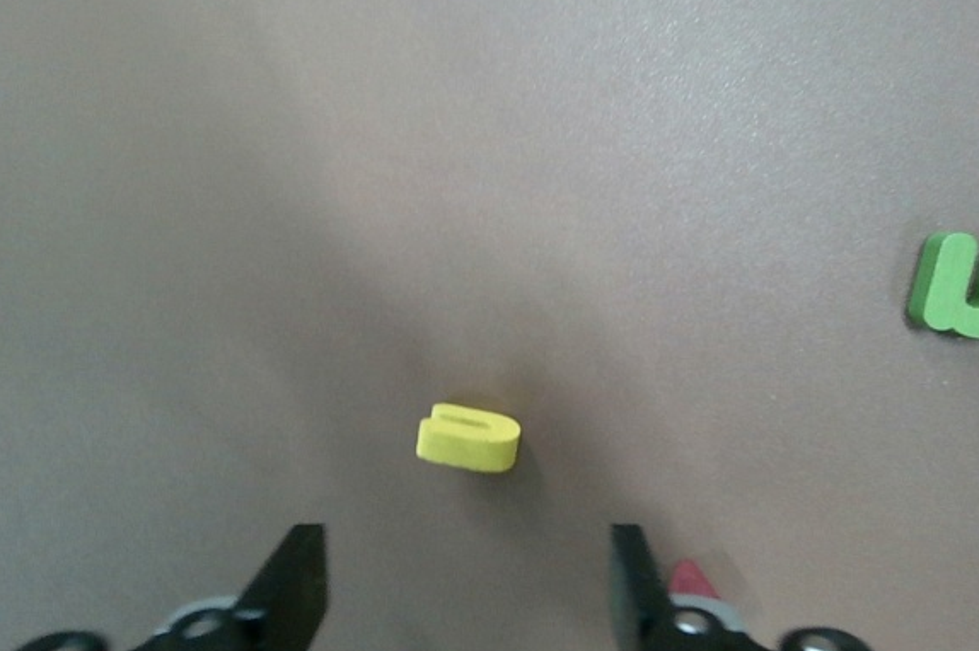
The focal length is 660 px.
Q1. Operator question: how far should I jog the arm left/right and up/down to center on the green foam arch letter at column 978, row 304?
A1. right: 123 mm and up: 62 mm

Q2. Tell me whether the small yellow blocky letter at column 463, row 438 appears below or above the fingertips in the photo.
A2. above

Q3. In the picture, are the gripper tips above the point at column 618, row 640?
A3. yes

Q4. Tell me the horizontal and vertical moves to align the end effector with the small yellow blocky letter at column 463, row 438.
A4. left: 0 mm and up: 31 mm

